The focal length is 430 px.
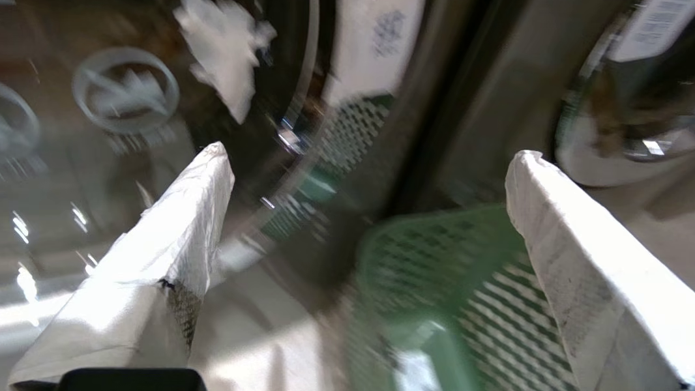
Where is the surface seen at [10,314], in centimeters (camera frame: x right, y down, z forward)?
(-30.1, 10.6, 36.7)

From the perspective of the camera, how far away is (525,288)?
0.562 metres

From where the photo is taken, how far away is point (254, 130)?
0.374m

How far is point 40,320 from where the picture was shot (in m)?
0.378

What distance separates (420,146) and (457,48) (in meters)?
0.128

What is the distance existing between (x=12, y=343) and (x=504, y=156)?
1.781ft

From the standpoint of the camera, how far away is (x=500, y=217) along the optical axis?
570 millimetres

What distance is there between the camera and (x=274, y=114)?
0.371 metres

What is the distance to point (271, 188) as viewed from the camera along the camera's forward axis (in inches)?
16.83

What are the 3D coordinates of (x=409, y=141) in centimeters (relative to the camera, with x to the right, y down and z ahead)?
(6.7, -5.9, 46.6)

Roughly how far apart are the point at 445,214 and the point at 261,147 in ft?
0.960

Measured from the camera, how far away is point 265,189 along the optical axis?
0.424 meters

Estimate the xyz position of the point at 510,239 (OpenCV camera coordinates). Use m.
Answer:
(0.215, 0.058, 0.571)

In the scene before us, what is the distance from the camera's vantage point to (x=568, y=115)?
47.5 centimetres

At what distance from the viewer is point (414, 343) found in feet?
2.449

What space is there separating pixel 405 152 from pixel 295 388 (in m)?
0.421

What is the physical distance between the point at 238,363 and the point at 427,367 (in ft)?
1.023
